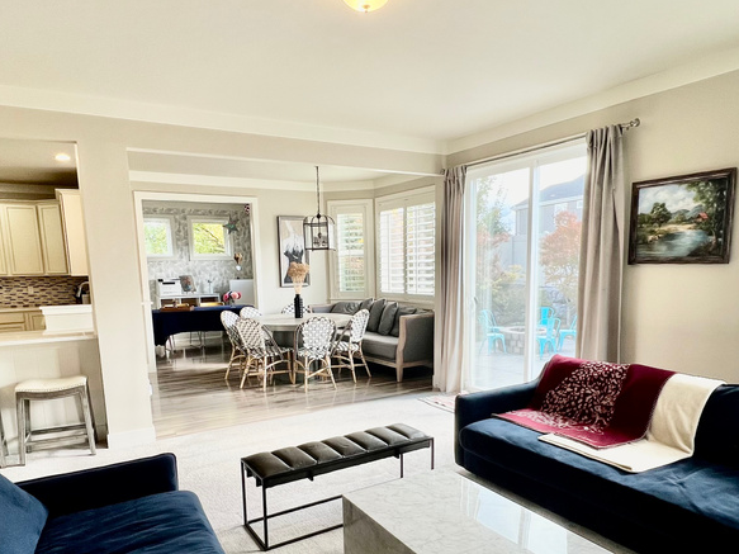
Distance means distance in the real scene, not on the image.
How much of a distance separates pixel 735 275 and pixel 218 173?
4.99 m

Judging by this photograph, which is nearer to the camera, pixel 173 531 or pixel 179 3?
pixel 173 531

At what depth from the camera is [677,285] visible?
11.8 ft

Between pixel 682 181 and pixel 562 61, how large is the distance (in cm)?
113

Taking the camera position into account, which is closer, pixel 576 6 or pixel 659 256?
pixel 576 6

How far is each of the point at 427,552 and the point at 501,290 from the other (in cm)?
370

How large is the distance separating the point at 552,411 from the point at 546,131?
251 centimetres

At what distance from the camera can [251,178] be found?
23.8 ft

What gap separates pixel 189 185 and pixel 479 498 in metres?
7.08

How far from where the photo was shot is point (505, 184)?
17.1 feet

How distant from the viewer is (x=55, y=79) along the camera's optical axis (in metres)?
3.74

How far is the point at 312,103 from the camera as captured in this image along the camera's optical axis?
14.4 ft

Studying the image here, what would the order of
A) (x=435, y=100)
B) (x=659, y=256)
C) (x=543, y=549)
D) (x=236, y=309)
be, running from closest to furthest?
(x=543, y=549) → (x=659, y=256) → (x=435, y=100) → (x=236, y=309)

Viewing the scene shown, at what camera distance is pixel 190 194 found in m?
8.25

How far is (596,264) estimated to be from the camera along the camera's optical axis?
405 cm

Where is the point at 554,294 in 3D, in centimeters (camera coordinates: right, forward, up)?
(165, 466, -19)

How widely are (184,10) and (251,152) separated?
6.44ft

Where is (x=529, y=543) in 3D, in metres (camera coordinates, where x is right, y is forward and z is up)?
(0.61, 1.87, -1.02)

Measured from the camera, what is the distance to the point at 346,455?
2.70 m

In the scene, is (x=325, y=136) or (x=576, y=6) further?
(x=325, y=136)

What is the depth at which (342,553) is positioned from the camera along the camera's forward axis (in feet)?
8.19

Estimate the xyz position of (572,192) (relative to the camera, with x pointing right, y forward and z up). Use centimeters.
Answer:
(171, 452, 67)

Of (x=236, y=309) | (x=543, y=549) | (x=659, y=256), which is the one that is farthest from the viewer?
(x=236, y=309)
